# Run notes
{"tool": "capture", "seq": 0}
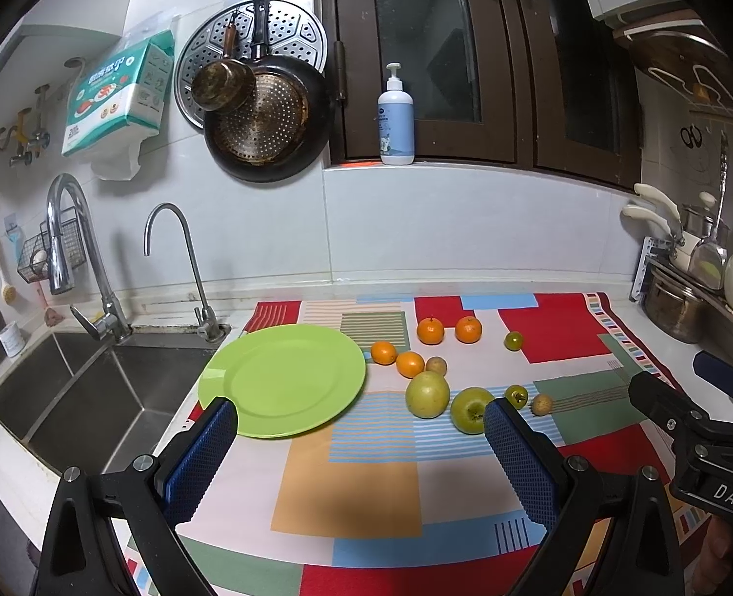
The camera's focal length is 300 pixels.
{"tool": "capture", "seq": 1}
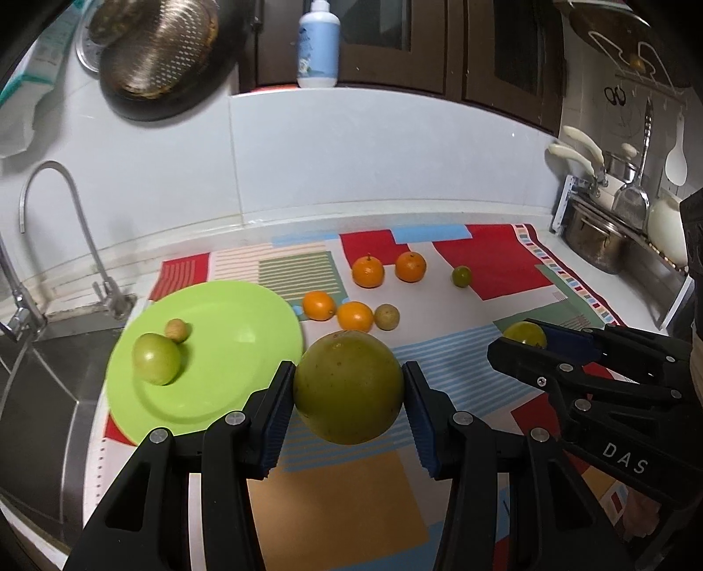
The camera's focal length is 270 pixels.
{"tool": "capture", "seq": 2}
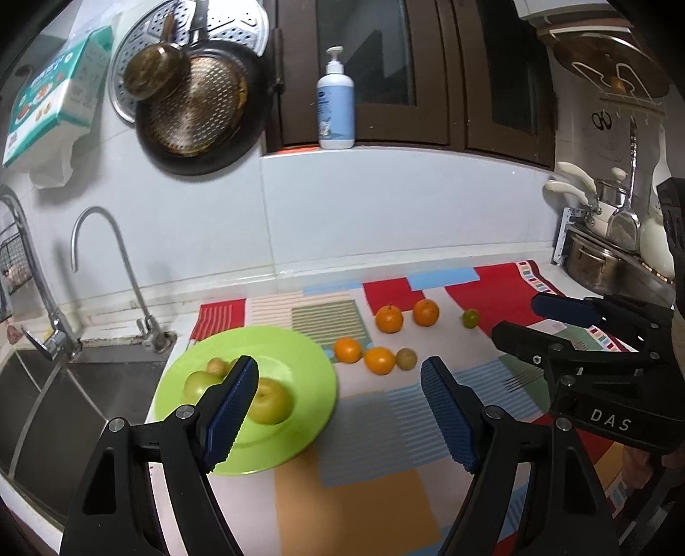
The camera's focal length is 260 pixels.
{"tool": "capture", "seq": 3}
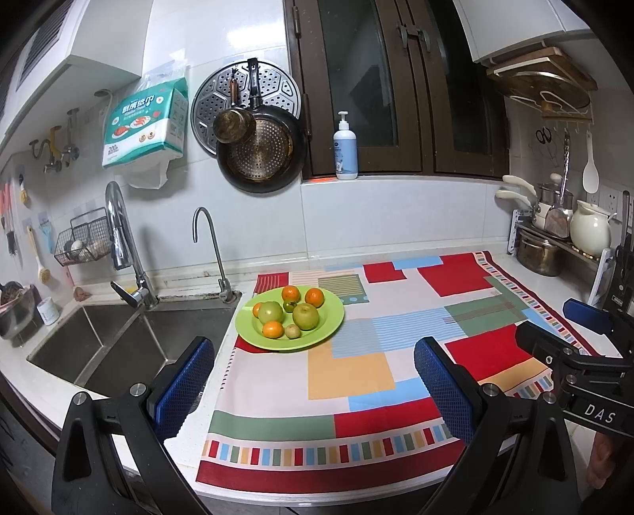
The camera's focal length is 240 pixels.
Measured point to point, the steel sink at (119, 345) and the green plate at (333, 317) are 54.7 cm apart.
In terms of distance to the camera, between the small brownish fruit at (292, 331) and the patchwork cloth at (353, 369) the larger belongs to the small brownish fruit.
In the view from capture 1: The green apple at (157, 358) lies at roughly 19.1 cm from the camera.
